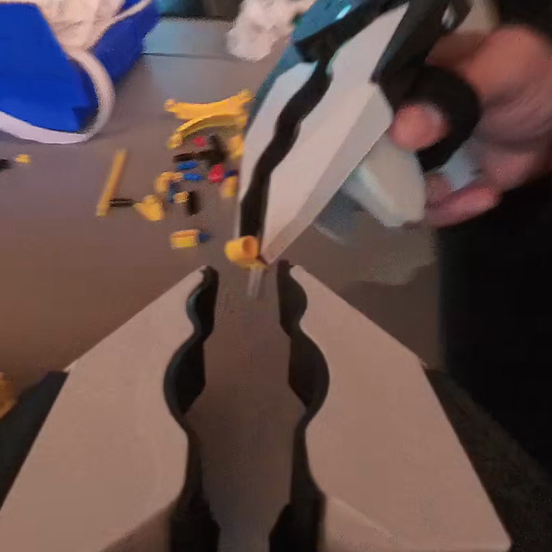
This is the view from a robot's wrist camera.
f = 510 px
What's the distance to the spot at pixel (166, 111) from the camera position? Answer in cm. Around 47.3 centimeters.
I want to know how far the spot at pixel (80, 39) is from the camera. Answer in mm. I'd say 453 millimeters.
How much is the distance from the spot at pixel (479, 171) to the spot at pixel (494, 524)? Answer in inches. The distance is about 8.8 inches.
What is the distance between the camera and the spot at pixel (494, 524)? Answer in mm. The camera is 67 millimeters from the spot at pixel (494, 524).
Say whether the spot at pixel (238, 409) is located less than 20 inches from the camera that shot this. yes
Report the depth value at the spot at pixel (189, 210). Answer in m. It's about 0.358 meters away.
